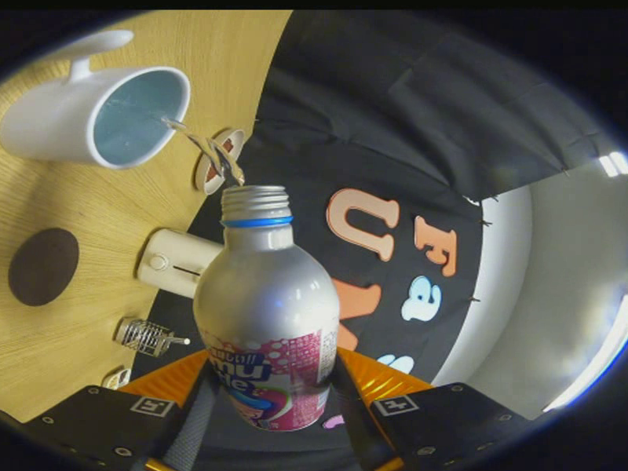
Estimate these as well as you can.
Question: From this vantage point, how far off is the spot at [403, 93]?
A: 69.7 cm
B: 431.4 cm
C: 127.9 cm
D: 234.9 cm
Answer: A

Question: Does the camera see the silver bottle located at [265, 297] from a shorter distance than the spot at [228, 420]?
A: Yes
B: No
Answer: A

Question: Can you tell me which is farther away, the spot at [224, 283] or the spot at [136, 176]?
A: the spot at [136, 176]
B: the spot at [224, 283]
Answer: A

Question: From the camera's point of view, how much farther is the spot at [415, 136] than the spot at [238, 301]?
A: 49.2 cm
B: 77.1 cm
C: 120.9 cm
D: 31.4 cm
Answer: B

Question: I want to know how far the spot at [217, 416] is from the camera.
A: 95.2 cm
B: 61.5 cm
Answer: B

